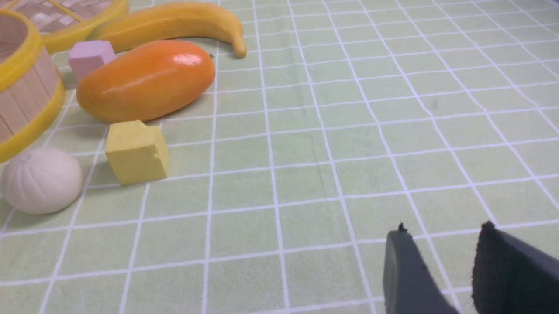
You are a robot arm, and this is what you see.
[INFO] the glossy orange mango size along longest axis (centimeters): 12.0
[INFO] width of the glossy orange mango in scene (centimeters): 6.5
[INFO] the yellow foam cube depth estimate (centimeters): 29.0
